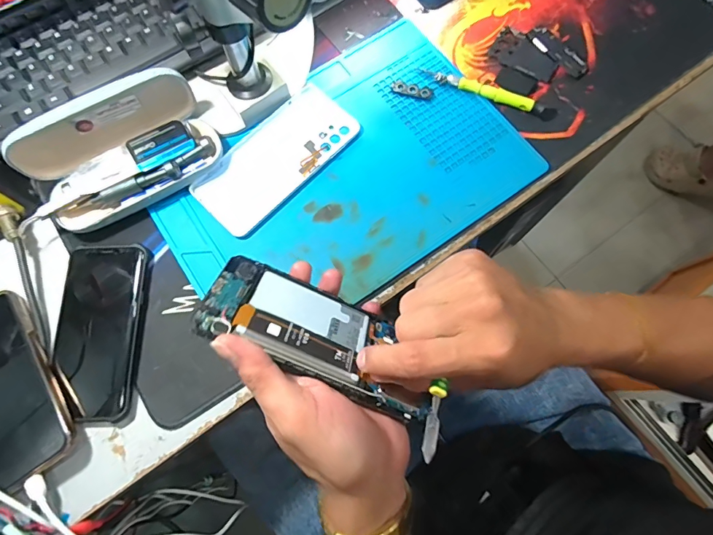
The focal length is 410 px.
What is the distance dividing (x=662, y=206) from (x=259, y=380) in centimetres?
127.2

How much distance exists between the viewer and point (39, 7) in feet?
1.280

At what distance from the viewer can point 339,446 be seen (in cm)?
21.6

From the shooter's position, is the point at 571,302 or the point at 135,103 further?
the point at 135,103

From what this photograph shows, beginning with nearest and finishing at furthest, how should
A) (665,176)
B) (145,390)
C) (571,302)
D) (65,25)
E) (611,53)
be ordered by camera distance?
(571,302)
(145,390)
(65,25)
(611,53)
(665,176)

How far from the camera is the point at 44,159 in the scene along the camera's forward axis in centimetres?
36.5

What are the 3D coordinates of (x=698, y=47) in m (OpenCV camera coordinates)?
(0.356, -0.229, 0.432)

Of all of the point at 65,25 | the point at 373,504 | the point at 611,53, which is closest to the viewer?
the point at 373,504

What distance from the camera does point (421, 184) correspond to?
398 mm

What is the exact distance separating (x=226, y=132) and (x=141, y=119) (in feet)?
0.264

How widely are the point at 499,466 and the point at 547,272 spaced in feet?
2.576

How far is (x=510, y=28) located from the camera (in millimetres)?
442

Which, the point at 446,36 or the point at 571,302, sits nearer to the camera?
the point at 571,302

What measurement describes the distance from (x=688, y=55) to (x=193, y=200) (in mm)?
524

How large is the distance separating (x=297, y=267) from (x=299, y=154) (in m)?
0.153

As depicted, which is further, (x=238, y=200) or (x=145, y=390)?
(x=238, y=200)

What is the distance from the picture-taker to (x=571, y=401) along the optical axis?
464mm

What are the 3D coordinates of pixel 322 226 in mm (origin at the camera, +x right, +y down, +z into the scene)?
(-31, -38, 384)

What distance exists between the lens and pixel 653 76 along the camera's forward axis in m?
0.424

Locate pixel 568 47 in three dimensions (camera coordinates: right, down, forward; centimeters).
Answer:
(21.9, -22.8, 42.8)

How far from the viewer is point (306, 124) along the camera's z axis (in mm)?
414

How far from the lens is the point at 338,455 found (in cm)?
21.4

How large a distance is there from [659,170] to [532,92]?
3.116 feet
